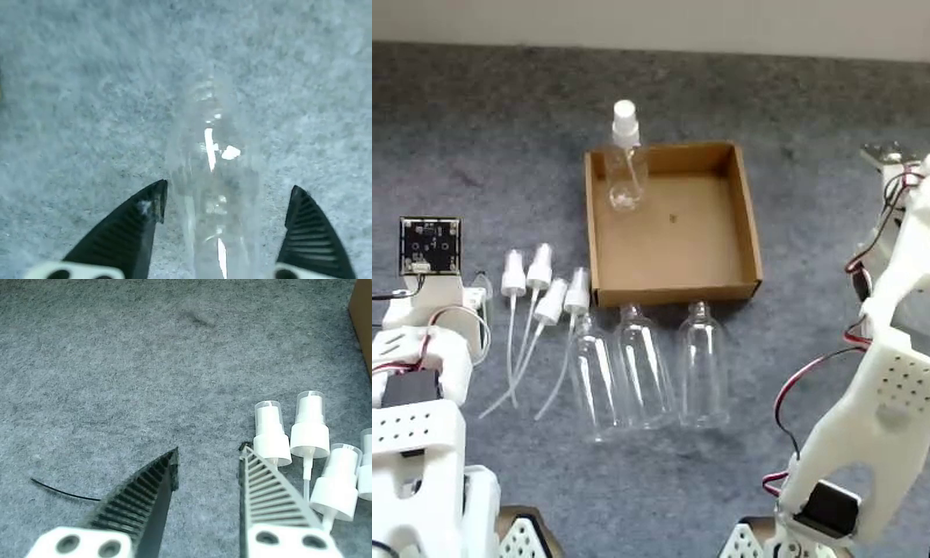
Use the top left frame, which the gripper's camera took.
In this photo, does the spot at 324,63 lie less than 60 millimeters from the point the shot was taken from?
no
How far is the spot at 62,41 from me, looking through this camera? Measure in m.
0.122 meters
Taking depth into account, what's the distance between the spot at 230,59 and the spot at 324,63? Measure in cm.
4.1 centimeters
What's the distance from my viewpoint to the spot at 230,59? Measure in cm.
11.8 centimeters
